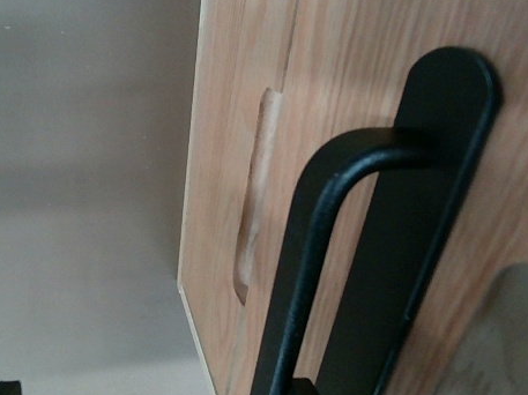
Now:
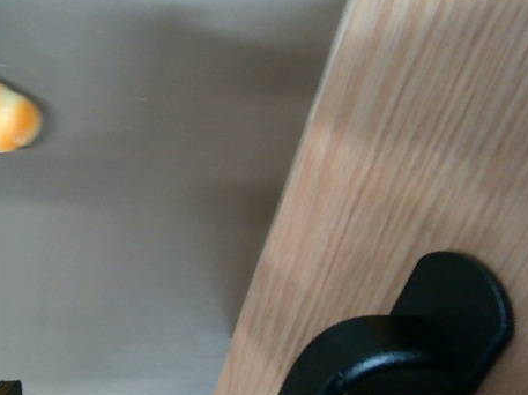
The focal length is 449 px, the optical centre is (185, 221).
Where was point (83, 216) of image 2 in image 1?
out of view
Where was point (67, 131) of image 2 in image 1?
out of view
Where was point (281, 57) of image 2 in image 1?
out of view
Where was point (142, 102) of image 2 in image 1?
[8, 29]
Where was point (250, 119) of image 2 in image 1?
[132, 33]
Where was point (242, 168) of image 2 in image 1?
[137, 89]
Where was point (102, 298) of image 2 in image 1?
[26, 248]
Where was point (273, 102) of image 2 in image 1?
[153, 10]
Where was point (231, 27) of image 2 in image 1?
out of view
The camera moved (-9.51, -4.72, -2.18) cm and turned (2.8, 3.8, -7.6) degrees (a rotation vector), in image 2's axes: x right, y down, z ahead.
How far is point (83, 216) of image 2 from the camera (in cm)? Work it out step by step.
Match in image 1: out of view, so can't triangulate
Estimated depth ~ 36.7 cm
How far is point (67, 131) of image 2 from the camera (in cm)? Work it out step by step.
Match in image 1: out of view, so can't triangulate
Estimated depth ~ 33.3 cm
